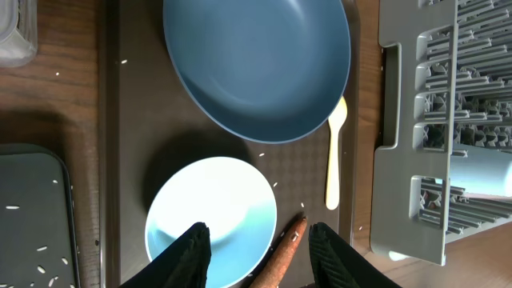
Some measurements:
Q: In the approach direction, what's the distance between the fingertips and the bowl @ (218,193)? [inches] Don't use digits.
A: six inches
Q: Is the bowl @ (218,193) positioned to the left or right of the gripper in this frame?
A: left
